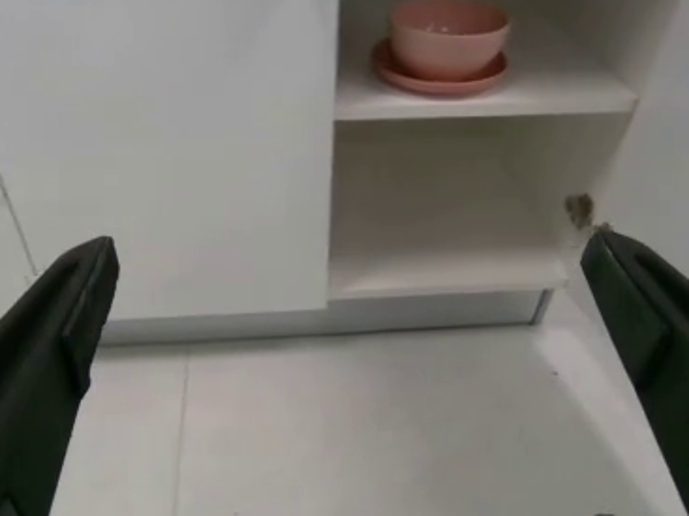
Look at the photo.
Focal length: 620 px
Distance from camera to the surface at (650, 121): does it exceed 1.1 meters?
nope
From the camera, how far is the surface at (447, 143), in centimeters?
About 115.0 centimeters.
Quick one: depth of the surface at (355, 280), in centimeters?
Roughly 90.9 centimeters from the viewpoint.
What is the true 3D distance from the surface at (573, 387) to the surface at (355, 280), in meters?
It comes to 0.360 meters.
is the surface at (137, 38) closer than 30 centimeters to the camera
nope
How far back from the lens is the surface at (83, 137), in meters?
I'd estimate 0.676 meters.
